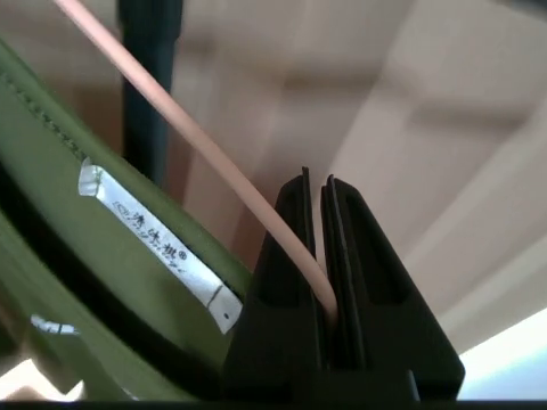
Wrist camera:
depth at the spot at (197,84): 0.352 metres
nearer of the spot at (230,87) and the spot at (256,19): The spot at (256,19)
closest to lens, the spot at (190,91) or the spot at (271,19): The spot at (271,19)
the spot at (305,57) camera range: 0.342 metres
